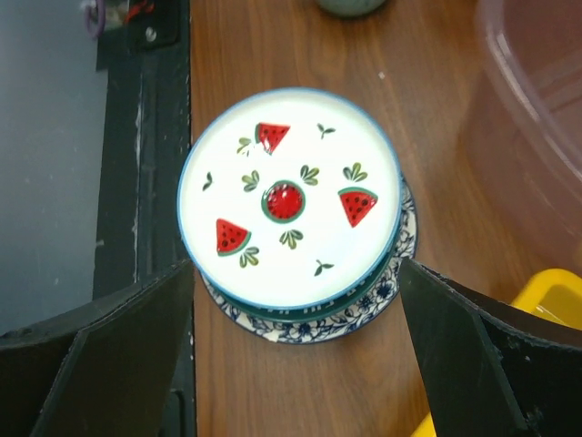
**hmm, the yellow tray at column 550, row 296... left of my hand or right?**
right

**Quick one: lateral offset from the jaws to the plate at column 289, row 199? Use millimetres. Leave out the unit. Count right as positive.**
-7

**Would the gripper still be short of the yellow tray after advancing 80 mm in the direction it points? Reply YES or NO.**
NO

**Can you tell how far the plate at column 289, row 199 is from the camera? Use millimetres. Leave out the unit.**
333

